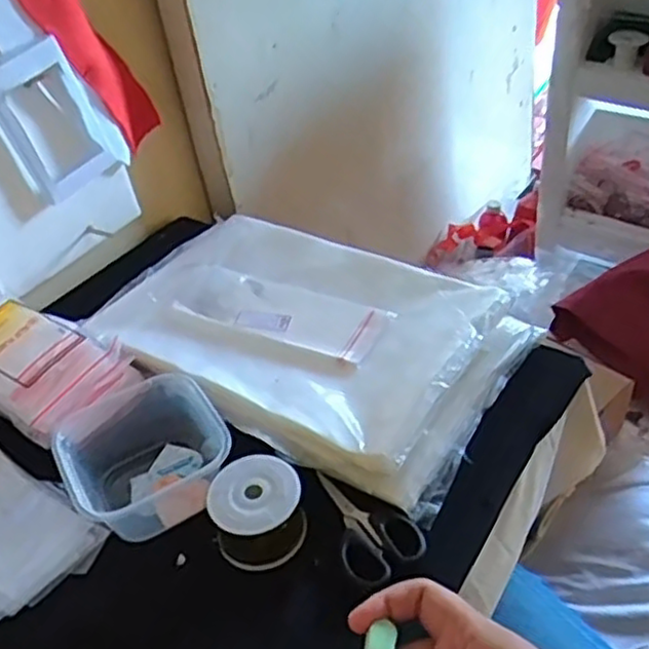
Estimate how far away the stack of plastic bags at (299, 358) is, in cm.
69.5
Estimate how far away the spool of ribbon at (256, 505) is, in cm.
53.6
